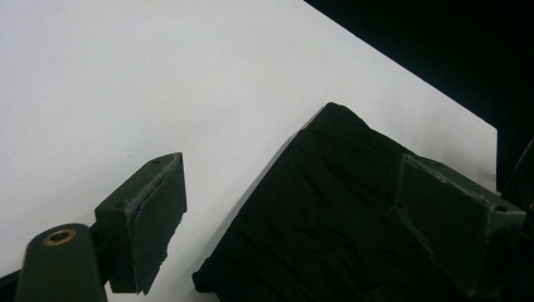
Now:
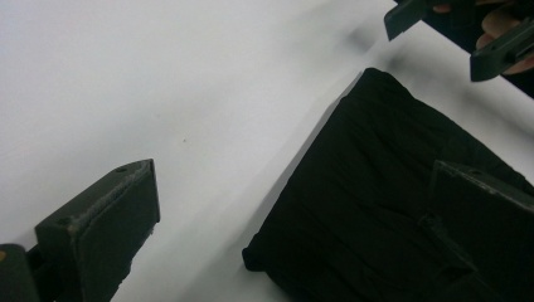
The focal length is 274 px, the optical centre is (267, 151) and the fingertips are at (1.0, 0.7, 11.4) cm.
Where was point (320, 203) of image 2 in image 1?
[268, 228]
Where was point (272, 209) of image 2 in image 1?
[223, 236]
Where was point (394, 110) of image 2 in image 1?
[349, 140]
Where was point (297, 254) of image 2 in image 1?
[243, 276]
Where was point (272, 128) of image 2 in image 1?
[232, 161]
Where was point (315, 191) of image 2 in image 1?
[264, 218]
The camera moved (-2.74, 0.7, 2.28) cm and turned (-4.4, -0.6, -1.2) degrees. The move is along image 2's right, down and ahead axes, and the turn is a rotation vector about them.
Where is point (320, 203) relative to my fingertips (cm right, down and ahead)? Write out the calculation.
Same point in image 1: (268, 228)
Lens distortion: small
With the camera's turn undone = (268, 228) rotated by (4.4, 0.6, 1.2) degrees = (269, 206)
Shift in x = 269 - 320 = -51 px
Pixels from centre = 269 - 267 = 2 px
Depth = (focal length × move right - pixels from centre × move ahead) / shift = (274 × (-2.74) - 2 × 2.28) / (-51) = (-750.76 - 4.56) / (-51) = -755.32 / (-51) = 14.8 cm
Right of the camera = (x - centre x) × depth / focal length = (320 - 267) × 14.8 / 274 = 2.9 cm
Down from the camera = (y - centre y) × depth / focal length = (203 - 151) × 14.8 / 274 = 2.8 cm
From the fingertips = (right, down, depth) - fingertips = (2.9, 2.8, 14.8) - (1.0, 0.7, 11.4) = (1.9, 2.1, 3.4) cm
Would closing now pinch that exact spot? no
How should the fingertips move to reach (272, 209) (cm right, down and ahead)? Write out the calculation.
Same point in image 1: (223, 236)
Lens distortion: small
With the camera's turn undone = (223, 236) rotated by (4.4, 0.6, 1.2) degrees = (225, 212)
Shift in x = 225 - 272 = -47 px
Pixels from centre = 225 - 267 = -42 px
Depth = (focal length × move right - pixels from centre × move ahead) / shift = (274 × (-2.74) - (-42) × 2.28) / (-47) = (-750.76 - (-95.76)) / (-47) = -655 / (-47) = 13.9 cm
Right of the camera = (x - centre x) × depth / focal length = (272 - 267) × 13.9 / 274 = 0.3 cm
Down from the camera = (y - centre y) × depth / focal length = (209 - 151) × 13.9 / 274 = 2.9 cm
From the fingertips = (right, down, depth) - fingertips = (0.3, 2.9, 13.9) - (1.0, 0.7, 11.4) = (-0.7, 2.2, 2.5) cm
Would closing now pinch that exact spot? no
